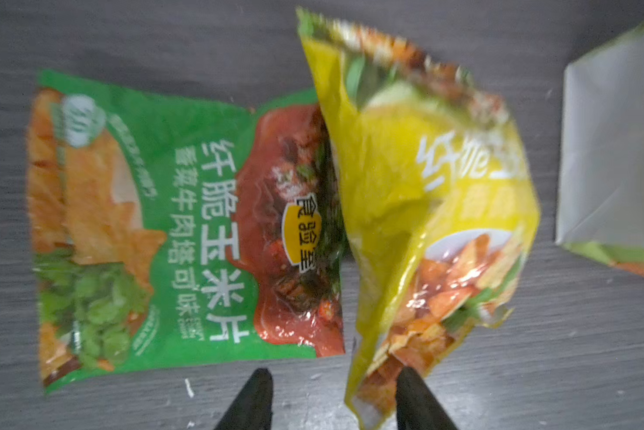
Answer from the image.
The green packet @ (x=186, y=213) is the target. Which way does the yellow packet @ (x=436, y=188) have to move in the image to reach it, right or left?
left

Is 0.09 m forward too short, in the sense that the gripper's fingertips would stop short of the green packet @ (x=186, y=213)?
no

